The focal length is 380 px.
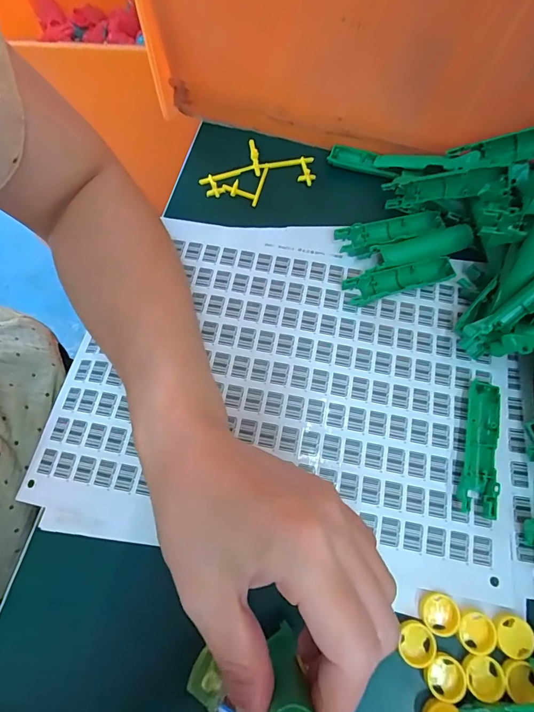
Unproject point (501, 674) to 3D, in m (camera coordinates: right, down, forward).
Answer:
(0.120, 0.162, 0.195)

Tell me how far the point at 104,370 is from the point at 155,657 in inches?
6.63

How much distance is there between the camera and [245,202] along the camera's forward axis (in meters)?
0.30

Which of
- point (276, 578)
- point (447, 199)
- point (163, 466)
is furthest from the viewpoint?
point (447, 199)

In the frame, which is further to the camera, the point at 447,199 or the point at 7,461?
the point at 7,461

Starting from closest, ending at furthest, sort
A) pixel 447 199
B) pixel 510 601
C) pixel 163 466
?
pixel 163 466 < pixel 510 601 < pixel 447 199

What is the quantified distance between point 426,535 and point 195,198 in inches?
11.05

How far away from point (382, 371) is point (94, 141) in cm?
22.8

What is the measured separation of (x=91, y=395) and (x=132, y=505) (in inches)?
2.95

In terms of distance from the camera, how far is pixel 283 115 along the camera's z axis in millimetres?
295

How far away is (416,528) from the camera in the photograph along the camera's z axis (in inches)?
8.63

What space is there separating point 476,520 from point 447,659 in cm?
7.2

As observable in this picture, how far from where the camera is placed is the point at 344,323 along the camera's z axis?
261 mm

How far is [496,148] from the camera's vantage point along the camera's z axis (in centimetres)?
24.8

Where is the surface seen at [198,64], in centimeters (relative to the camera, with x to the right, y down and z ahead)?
(-5.0, -21.4, 28.2)

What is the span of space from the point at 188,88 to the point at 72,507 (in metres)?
0.32

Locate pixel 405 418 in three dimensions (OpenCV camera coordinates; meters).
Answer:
(0.086, 0.039, 0.240)

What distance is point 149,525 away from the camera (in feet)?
0.72

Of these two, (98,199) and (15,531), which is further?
(15,531)

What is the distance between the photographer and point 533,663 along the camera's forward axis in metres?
0.19

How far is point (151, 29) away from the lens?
261 millimetres

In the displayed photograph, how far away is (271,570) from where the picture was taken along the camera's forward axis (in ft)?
0.44

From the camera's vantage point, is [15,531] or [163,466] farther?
[15,531]
